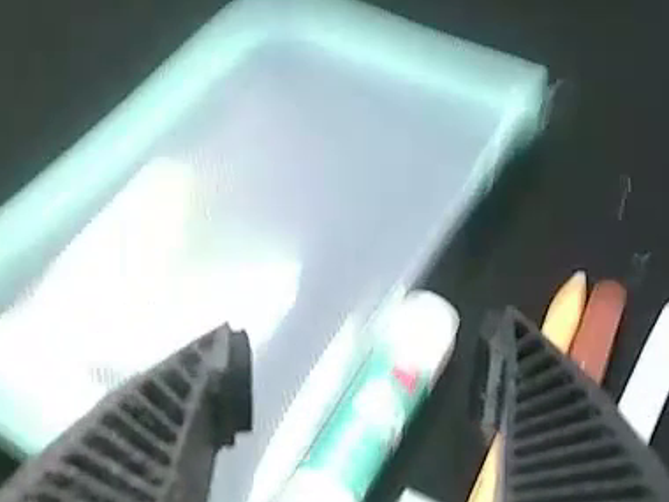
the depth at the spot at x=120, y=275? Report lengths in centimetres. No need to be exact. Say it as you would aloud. Twenty-seven centimetres.
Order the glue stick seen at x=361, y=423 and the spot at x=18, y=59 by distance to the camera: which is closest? The glue stick seen at x=361, y=423.
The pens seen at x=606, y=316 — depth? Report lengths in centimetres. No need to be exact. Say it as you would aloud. Twenty-eight centimetres.
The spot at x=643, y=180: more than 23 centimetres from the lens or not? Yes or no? Yes.
